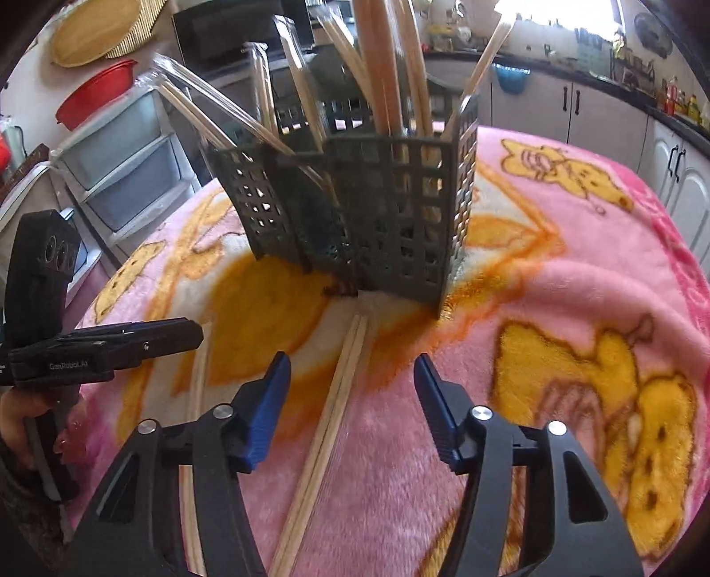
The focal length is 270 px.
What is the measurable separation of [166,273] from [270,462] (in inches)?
9.91

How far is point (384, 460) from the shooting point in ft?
0.377

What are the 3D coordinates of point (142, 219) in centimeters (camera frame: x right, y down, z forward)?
(-58.8, -20.2, 57.5)

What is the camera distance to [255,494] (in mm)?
109

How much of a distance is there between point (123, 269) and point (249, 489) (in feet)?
1.274

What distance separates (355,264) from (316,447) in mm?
114

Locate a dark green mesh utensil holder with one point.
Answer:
(372, 221)

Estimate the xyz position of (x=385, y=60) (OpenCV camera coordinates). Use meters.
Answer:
(0.012, -0.080, 0.068)

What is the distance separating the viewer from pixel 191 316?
0.683ft

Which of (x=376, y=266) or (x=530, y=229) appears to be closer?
(x=376, y=266)

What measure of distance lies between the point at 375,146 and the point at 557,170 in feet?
1.100

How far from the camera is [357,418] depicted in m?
0.133

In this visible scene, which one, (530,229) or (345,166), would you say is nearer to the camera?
(345,166)

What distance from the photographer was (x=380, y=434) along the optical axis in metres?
0.124

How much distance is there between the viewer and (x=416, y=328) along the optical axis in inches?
6.38

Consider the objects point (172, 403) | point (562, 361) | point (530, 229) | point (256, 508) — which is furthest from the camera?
point (530, 229)

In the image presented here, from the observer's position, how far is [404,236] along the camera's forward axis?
141 millimetres

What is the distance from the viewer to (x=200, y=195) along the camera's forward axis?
41.2 centimetres
